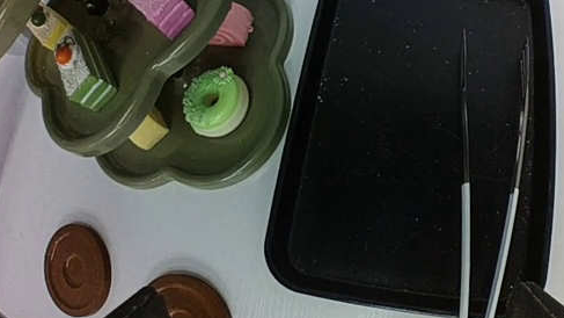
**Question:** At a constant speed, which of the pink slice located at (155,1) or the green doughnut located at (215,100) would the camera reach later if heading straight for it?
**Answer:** The green doughnut

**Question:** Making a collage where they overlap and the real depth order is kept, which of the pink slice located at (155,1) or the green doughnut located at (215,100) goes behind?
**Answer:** The green doughnut

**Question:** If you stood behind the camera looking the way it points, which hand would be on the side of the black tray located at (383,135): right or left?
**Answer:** Right

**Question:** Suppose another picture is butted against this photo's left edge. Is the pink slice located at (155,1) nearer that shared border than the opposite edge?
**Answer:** Yes

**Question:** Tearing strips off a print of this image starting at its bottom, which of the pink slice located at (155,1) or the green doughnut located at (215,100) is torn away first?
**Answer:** The green doughnut

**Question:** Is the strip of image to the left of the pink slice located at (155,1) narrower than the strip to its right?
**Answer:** Yes

